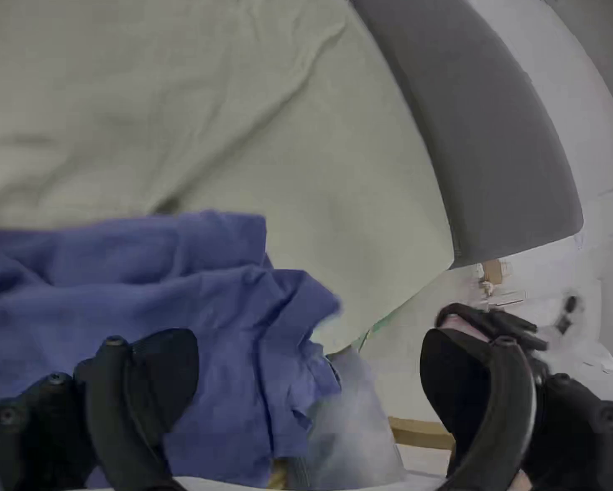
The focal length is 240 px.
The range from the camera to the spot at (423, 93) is 71 centimeters.
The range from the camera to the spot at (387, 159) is 48 centimeters.
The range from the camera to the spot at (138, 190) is 15 centimeters.
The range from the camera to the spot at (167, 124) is 17 centimeters.
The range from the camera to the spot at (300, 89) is 31 centimeters.
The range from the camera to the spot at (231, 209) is 21 centimeters.
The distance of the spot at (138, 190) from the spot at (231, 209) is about 8 centimeters.
